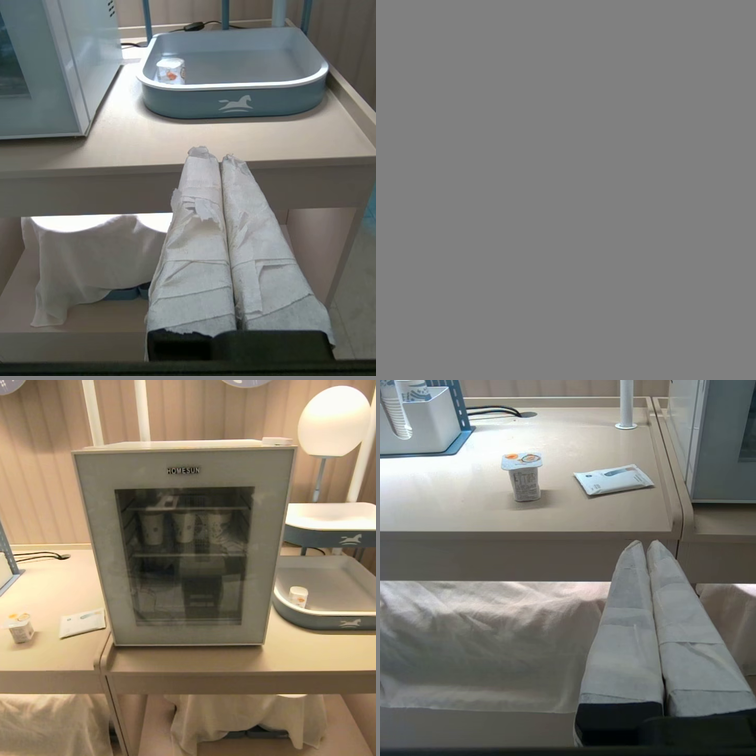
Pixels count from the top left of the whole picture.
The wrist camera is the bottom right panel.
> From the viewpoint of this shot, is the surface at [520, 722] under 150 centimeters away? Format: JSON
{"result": true}
